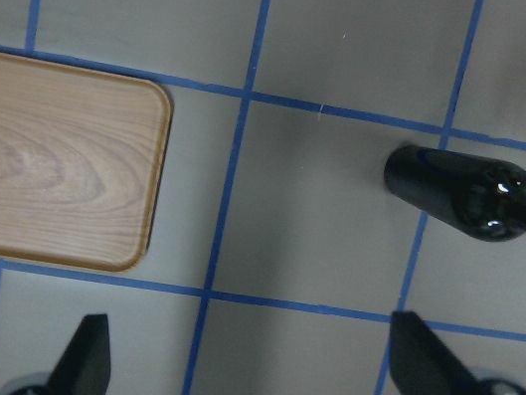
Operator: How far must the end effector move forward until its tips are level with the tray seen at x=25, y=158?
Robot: It's 13.9in.
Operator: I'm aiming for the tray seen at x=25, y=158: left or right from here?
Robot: From what I can see, left.
